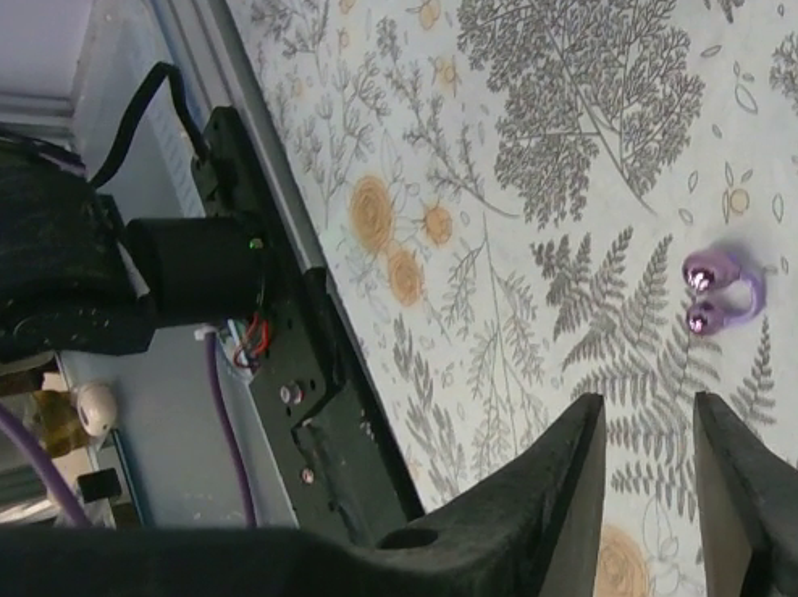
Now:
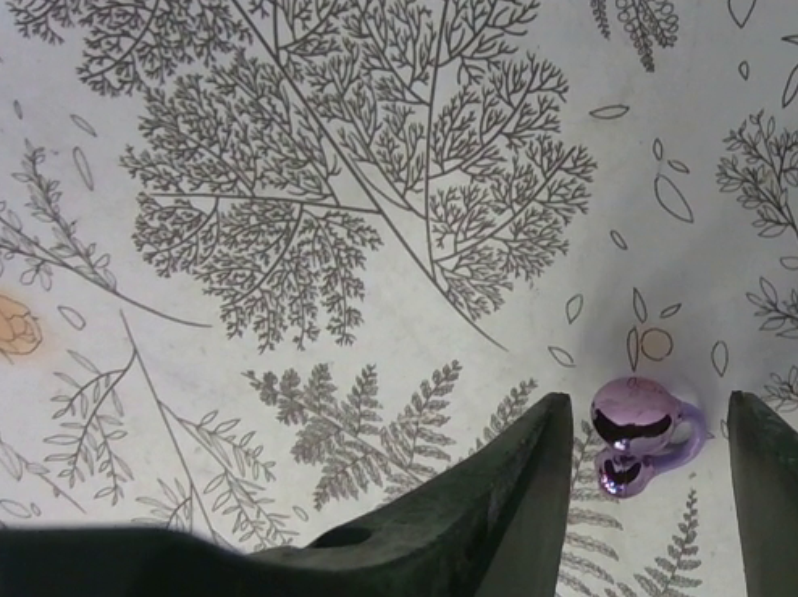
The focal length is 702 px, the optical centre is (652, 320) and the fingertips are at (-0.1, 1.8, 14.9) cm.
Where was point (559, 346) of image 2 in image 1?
[685, 208]
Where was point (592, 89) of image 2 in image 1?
[702, 40]
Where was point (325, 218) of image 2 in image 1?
[574, 142]
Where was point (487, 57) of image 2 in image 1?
[652, 33]
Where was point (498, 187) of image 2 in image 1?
[655, 108]
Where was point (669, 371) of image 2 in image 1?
[747, 221]
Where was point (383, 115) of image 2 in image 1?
[604, 77]
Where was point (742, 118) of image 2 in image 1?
[782, 39]
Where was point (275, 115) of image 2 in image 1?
[558, 87]
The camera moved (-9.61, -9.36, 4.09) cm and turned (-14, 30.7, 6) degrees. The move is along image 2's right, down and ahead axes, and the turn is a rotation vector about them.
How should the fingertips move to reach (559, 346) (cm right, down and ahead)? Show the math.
Same point in image 1: (685, 208)
Lens distortion: small
Corrected for the turn = (685, 208) rotated by (14, -30.7, -6) degrees = (236, 6)
Parallax in y = 6 - 346 = -340 px
Pixels from centre = 6 - 320 = -314 px
Depth = (focal length * move down - pixels from centre * move ahead) / parallax = (702 * (-9.36) - (-314) * 4.09) / (-340) = (-6570.72 - (-1284.26)) / (-340) = -5286.46 / (-340) = 15.5 cm
Right of the camera = (x - centre x) * depth / focal length = (559 - 652) * 15.5 / 702 = -2.1 cm
Down from the camera = (y - centre y) * depth / focal length = (346 - 320) * 15.5 / 702 = 0.6 cm
From the fingertips = (right, down, depth) - fingertips = (-2.1, 0.6, 15.5) - (-0.1, 1.8, 14.9) = (-2.0, -1.2, 0.6) cm
Between the fingers? maybe
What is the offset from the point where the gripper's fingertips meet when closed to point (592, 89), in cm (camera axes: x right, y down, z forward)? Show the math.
Same point in image 1: (702, 40)
Lens distortion: small
Corrected for the turn = (702, 40) rotated by (14, -30.7, -6) degrees = (220, -231)
Parallax in x = 220 - 592 = -372 px
Pixels from centre = 220 - 652 = -432 px
Depth = (focal length * move right - pixels from centre * move ahead) / parallax = (702 * (-9.61) - (-432) * 4.09) / (-372) = (-6746.22 - (-1766.88)) / (-372) = -4979.34 / (-372) = 13.4 cm
Right of the camera = (x - centre x) * depth / focal length = (592 - 652) * 13.4 / 702 = -1.1 cm
Down from the camera = (y - centre y) * depth / focal length = (89 - 320) * 13.4 / 702 = -4.4 cm
From the fingertips = (right, down, depth) - fingertips = (-1.1, -4.4, 13.4) - (-0.1, 1.8, 14.9) = (-1.0, -6.2, -1.5) cm
Between the fingers? no
